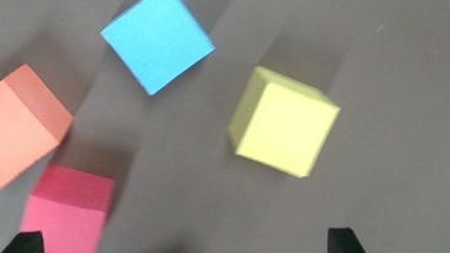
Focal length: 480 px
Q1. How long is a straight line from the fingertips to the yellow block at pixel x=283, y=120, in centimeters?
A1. 21.4 centimeters away.

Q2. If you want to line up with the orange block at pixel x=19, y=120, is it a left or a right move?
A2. Left, judging by the image.

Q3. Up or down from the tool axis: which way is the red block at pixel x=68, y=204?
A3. Move the gripper down.

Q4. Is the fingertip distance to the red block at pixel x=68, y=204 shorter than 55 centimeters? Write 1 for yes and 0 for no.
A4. 1

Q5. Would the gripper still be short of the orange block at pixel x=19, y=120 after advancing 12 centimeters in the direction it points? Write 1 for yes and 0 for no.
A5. 1

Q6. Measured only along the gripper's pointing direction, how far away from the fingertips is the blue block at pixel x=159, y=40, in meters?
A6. Still 0.187 meters.

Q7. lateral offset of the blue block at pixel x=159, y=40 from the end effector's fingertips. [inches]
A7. Around 1.2 inches to the left.

